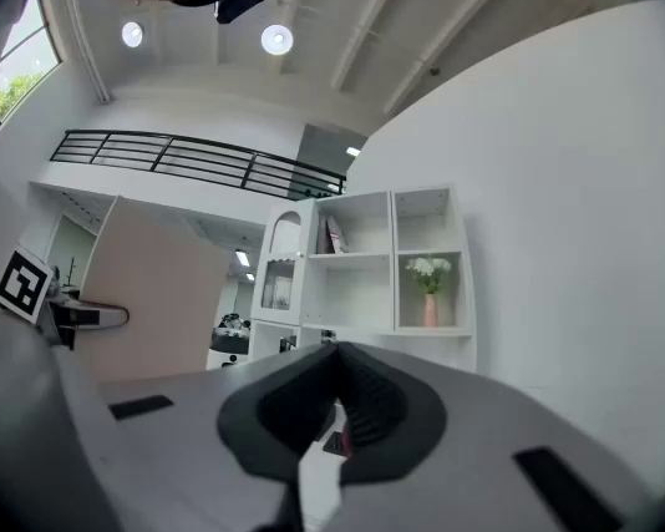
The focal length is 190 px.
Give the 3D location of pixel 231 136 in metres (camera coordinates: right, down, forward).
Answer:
(-1.798, -2.196, 2.595)

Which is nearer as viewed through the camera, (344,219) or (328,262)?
(328,262)

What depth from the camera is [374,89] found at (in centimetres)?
309.0

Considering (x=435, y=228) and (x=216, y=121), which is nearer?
(x=435, y=228)

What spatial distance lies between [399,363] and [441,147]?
4.800 feet

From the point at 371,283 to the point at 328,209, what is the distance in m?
0.474

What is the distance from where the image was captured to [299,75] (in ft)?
9.791

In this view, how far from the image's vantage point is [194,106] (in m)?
2.428

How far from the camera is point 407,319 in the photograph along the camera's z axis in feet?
2.875

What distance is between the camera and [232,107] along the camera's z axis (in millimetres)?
2695

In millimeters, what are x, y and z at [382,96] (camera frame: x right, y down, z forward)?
(1137, -3880, 3228)

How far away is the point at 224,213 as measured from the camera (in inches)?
85.72

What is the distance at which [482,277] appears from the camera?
72.8 centimetres

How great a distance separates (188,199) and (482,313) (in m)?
3.064

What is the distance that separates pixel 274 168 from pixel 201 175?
3.764 ft

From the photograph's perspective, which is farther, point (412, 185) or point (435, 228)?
point (412, 185)

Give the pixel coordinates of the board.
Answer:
[145, 300]

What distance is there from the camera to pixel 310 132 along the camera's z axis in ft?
11.338
